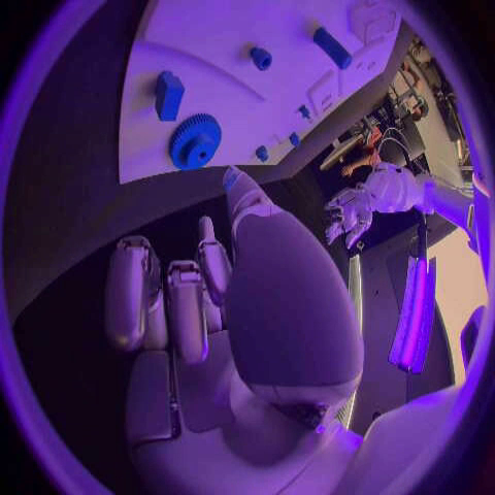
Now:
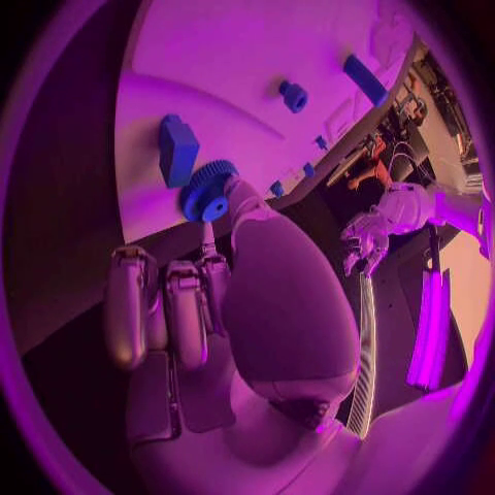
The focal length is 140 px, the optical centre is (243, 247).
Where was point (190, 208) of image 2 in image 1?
[177, 153]
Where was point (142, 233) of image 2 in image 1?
[136, 175]
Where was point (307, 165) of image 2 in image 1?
[293, 135]
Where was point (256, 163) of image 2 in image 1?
[238, 121]
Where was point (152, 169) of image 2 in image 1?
[149, 114]
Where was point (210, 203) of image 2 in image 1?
[194, 148]
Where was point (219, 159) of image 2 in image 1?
[203, 112]
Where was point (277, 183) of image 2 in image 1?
[262, 148]
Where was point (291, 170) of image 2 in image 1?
[276, 137]
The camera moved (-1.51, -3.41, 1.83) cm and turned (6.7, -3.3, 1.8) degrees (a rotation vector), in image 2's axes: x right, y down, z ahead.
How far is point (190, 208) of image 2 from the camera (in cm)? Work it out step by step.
In image 1: (177, 153)
Lens distortion: too large to triangulate
Depth ~ 11.6 cm
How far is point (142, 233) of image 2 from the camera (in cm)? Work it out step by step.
In image 1: (136, 175)
Lens distortion: too large to triangulate
Depth ~ 11.3 cm
